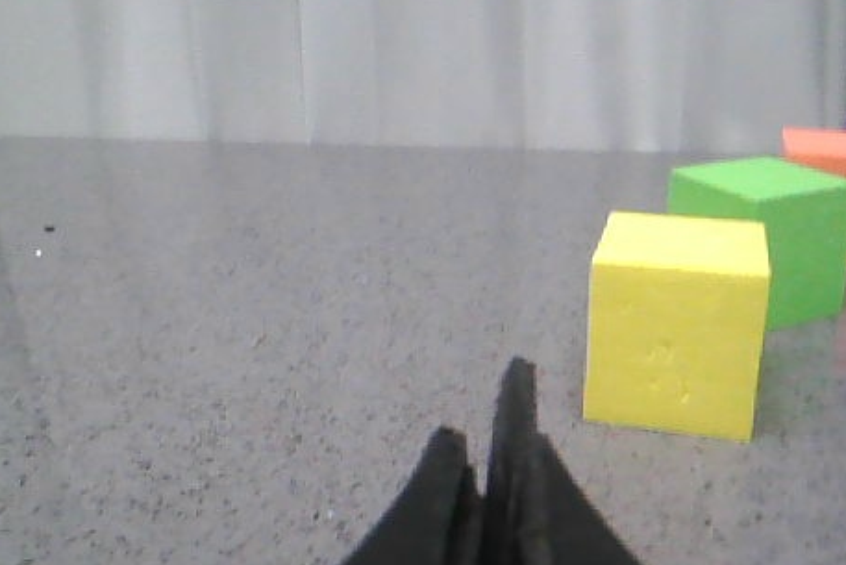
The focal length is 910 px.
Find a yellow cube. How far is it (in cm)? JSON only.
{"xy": [676, 284], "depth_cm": 30.7}
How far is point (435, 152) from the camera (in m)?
0.74
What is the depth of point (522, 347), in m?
0.39
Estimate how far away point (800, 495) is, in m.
0.29
